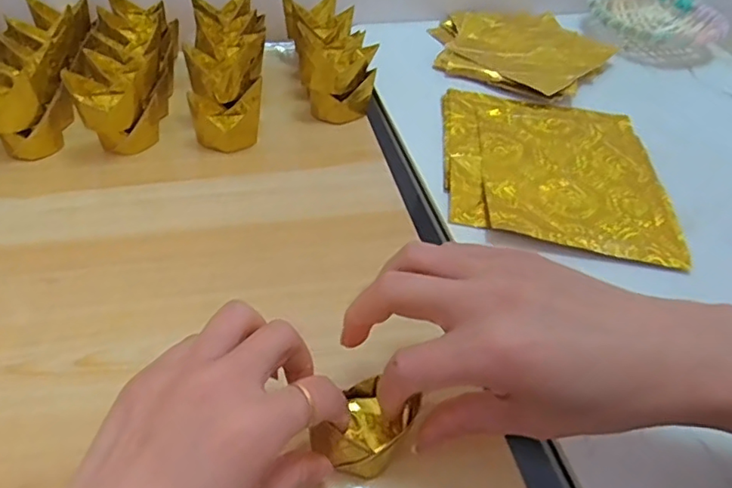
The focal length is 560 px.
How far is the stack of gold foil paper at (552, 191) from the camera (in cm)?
42.1
